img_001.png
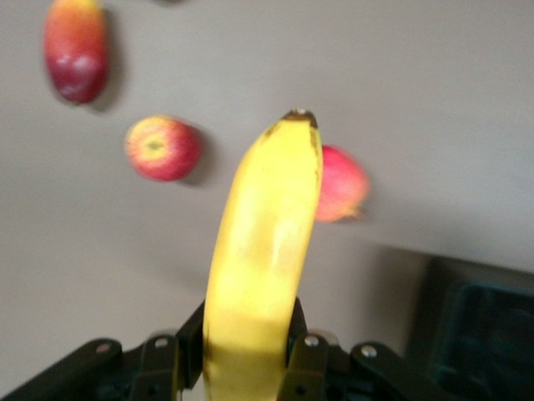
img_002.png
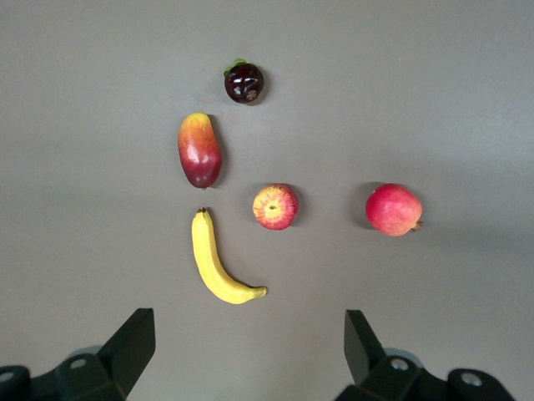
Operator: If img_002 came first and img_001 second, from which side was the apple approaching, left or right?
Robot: right
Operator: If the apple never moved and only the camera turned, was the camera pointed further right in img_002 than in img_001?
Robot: no
